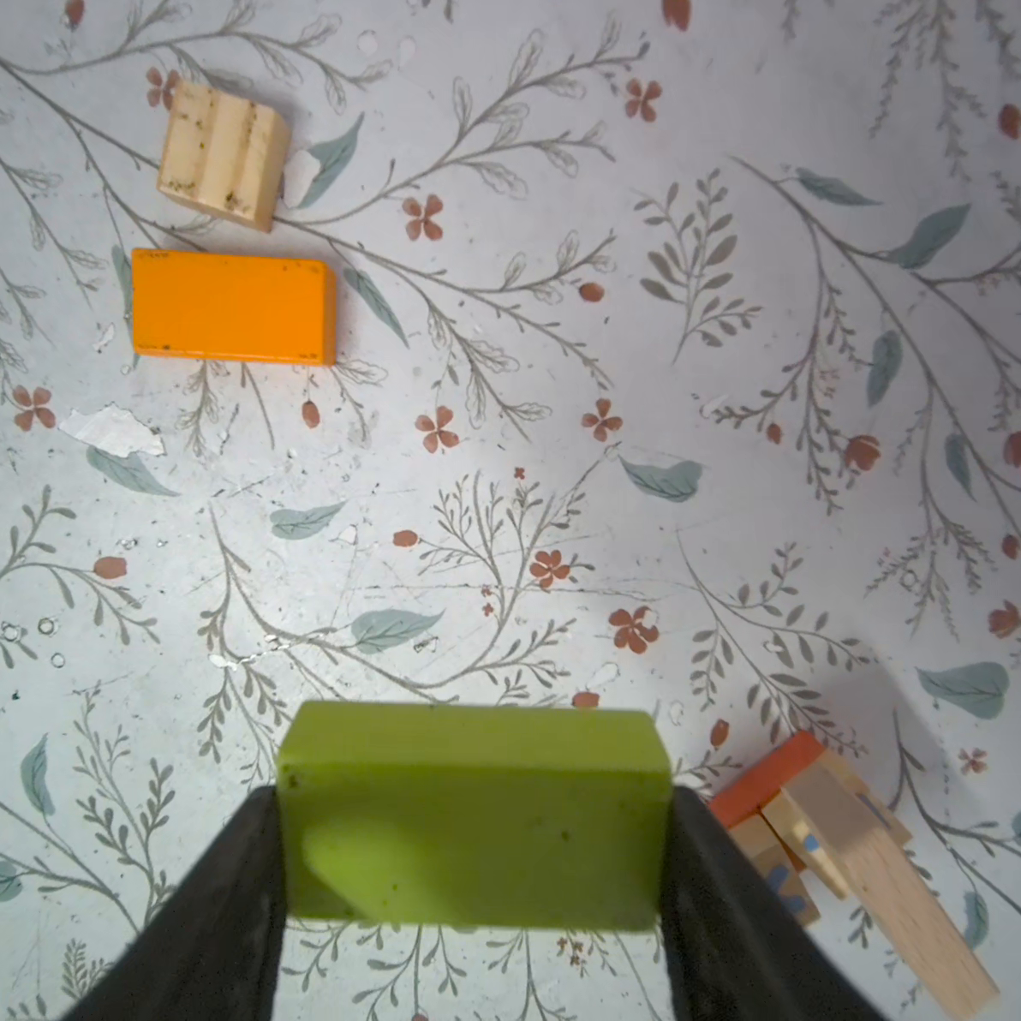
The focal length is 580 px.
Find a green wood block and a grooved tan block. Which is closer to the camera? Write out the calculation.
Green wood block: pixel (454, 815), depth ≈ 8.7 cm
Grooved tan block: pixel (225, 134), depth ≈ 16.6 cm
Depths: 8.7 < 16.6
Answer: green wood block
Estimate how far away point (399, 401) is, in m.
0.190
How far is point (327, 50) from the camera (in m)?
0.177
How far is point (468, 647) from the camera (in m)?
0.200
